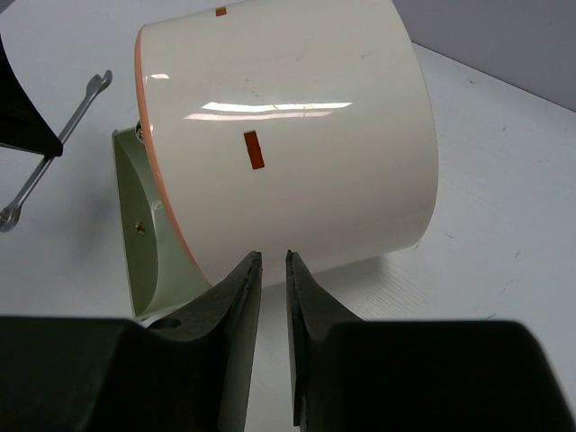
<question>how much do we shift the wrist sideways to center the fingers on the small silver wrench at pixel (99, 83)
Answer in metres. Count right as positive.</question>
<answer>-0.183</answer>
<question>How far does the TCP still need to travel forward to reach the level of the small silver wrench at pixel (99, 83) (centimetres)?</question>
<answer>24.3</answer>
